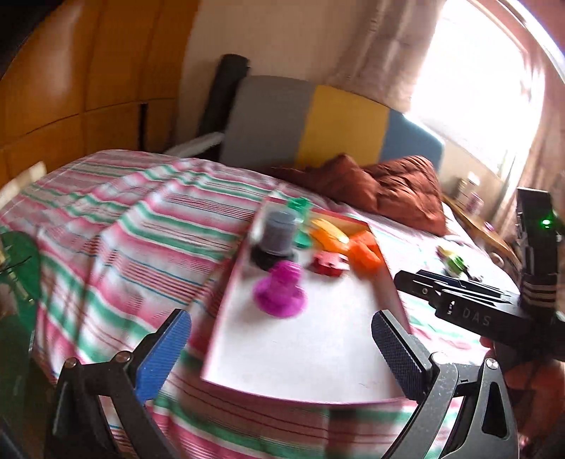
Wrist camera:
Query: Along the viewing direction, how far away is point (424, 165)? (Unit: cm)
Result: 62.6 cm.
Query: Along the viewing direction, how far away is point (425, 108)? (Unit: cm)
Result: 95.9 cm.
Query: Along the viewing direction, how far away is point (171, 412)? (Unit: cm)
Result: 11.0 cm.
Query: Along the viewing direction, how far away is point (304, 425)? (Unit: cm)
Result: 12.8 cm.
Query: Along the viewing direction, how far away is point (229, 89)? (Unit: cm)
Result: 89.6 cm.
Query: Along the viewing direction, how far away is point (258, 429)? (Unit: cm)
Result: 11.9 cm.
